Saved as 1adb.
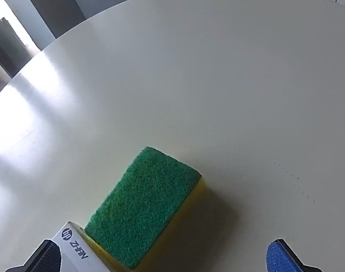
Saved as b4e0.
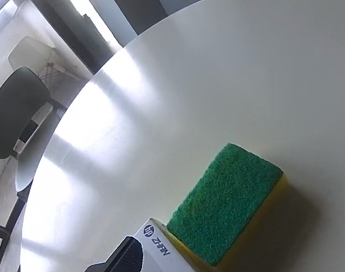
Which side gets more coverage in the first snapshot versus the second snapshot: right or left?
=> right
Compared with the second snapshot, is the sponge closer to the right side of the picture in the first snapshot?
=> no
